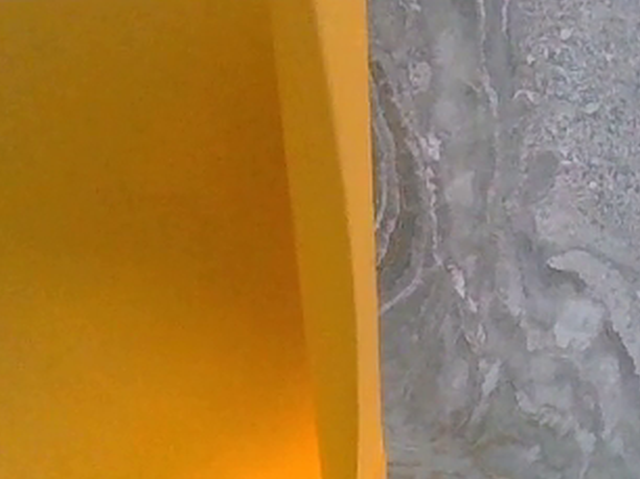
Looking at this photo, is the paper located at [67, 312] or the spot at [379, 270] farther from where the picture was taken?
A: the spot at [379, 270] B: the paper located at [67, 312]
A
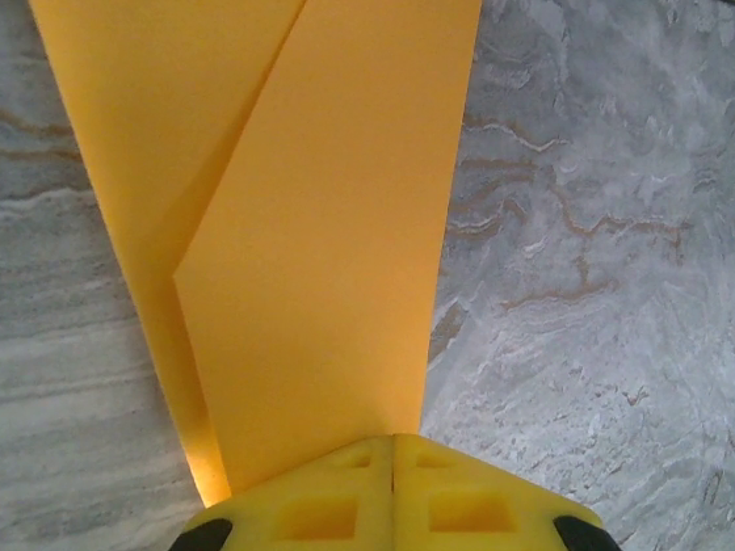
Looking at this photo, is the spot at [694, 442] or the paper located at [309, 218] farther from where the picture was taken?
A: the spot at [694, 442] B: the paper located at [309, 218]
A
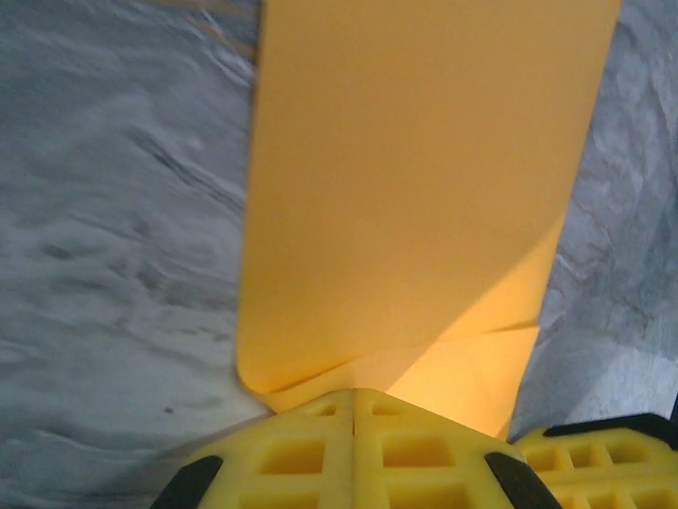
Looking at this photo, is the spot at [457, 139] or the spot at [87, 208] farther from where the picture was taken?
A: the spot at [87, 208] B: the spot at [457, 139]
B
